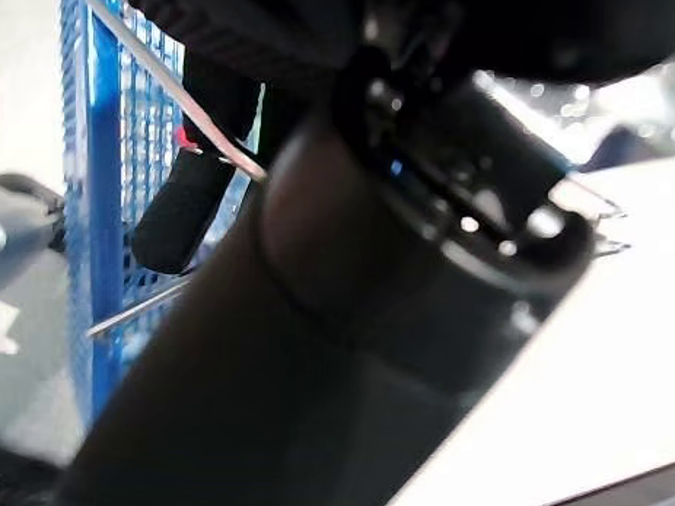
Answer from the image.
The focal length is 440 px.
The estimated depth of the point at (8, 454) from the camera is 47 cm.
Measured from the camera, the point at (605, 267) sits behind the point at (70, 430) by 23 cm.
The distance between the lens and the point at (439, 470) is 63 cm.
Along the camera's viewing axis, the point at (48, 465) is 48 cm out.
